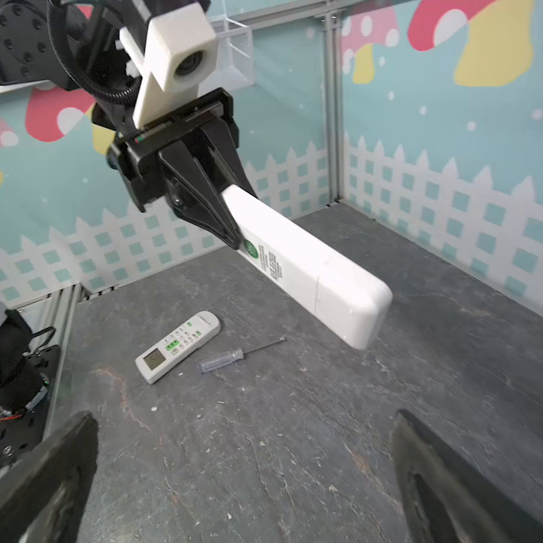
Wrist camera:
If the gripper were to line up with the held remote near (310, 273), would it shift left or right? right
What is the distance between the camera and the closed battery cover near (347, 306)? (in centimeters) 16.1
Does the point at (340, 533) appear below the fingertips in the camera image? yes
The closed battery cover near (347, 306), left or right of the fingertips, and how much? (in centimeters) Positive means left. -5.7
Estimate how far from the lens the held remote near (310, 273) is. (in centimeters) 17.4
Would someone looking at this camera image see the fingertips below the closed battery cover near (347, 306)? yes
